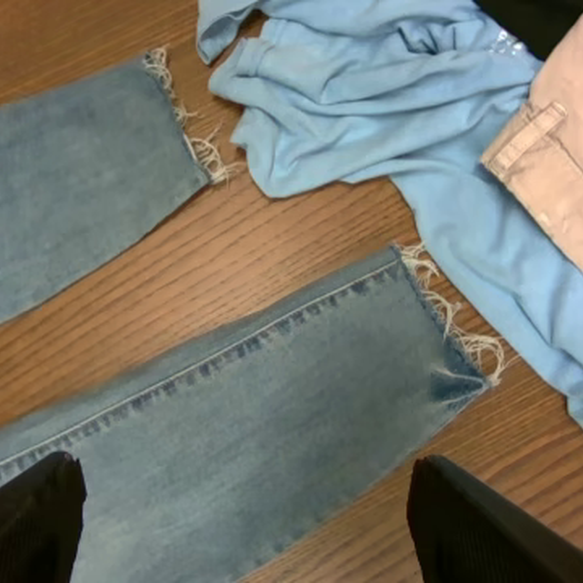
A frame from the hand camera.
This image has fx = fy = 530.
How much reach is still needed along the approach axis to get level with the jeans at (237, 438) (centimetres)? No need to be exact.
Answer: 21
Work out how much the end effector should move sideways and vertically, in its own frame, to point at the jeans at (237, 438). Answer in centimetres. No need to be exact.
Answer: left by 1, then down by 17
